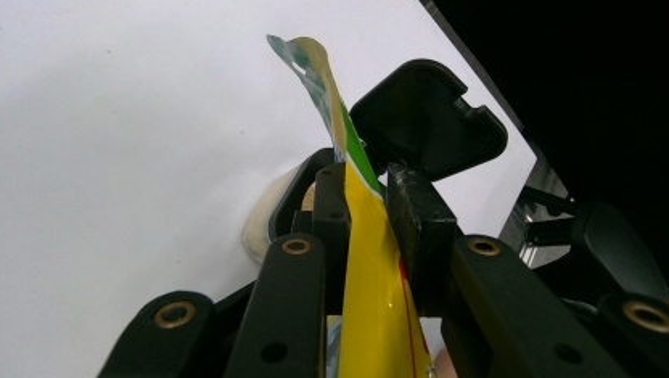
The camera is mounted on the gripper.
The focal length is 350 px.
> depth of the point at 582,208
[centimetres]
38.4cm
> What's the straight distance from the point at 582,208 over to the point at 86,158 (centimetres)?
46.7cm
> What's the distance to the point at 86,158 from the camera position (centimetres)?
22.5cm
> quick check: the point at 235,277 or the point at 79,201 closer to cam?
The point at 79,201
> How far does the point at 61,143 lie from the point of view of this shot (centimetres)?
22.1cm
